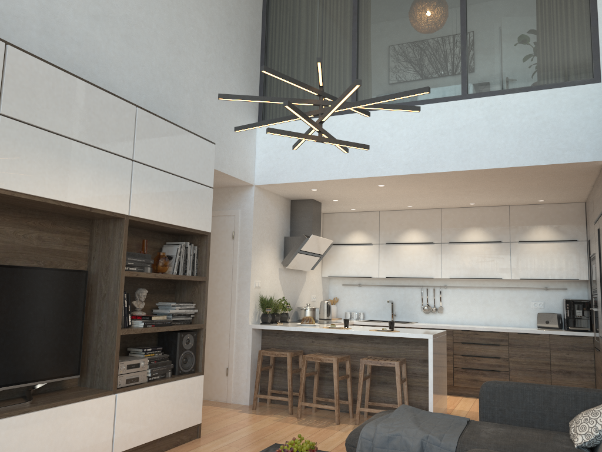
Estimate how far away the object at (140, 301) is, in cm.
400.3
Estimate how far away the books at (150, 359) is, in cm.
398.7
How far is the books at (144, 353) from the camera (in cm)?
399.5
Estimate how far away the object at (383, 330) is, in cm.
524.6
